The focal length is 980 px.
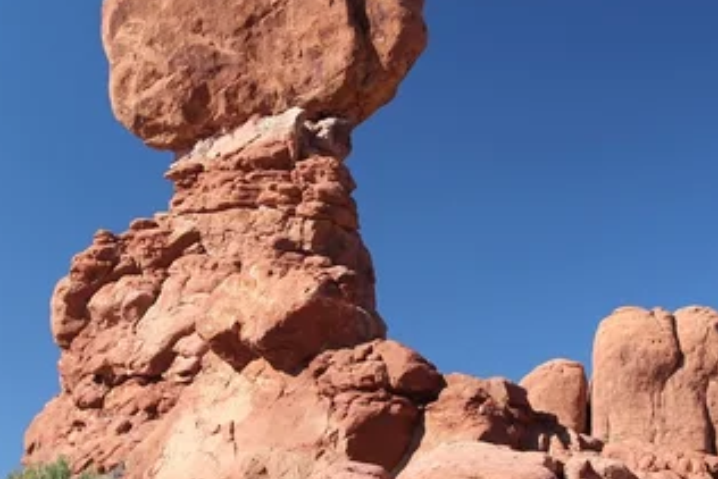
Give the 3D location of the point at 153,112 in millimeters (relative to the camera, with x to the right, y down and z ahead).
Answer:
(-4625, -2863, 21865)

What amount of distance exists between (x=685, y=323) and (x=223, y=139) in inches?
431

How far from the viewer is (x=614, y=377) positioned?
2155cm

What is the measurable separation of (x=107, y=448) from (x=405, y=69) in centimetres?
976

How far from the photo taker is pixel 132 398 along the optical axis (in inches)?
750

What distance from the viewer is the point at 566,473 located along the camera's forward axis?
12.4 meters

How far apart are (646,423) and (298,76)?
1046 centimetres

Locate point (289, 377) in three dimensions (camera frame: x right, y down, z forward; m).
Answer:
(-1.13, 2.25, 15.95)

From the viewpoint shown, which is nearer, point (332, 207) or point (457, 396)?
point (457, 396)

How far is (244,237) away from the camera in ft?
63.3

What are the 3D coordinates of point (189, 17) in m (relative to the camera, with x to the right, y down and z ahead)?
(-3.87, -5.09, 22.21)

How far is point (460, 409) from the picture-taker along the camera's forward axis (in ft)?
46.2

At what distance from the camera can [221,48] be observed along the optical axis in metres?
21.6

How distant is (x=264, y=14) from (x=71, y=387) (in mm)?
9086

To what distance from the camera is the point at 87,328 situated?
20881 mm

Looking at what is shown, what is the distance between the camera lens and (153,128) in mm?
21979

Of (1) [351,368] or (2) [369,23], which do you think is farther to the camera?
(2) [369,23]

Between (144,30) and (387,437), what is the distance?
1271 cm

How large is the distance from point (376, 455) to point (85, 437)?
7711 millimetres

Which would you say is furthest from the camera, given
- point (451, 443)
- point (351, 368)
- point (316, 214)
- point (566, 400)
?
point (566, 400)

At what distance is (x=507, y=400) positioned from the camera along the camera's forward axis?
1456cm

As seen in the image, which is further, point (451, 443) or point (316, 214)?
point (316, 214)

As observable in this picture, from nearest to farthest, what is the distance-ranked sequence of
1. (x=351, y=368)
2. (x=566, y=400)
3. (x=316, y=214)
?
(x=351, y=368), (x=316, y=214), (x=566, y=400)
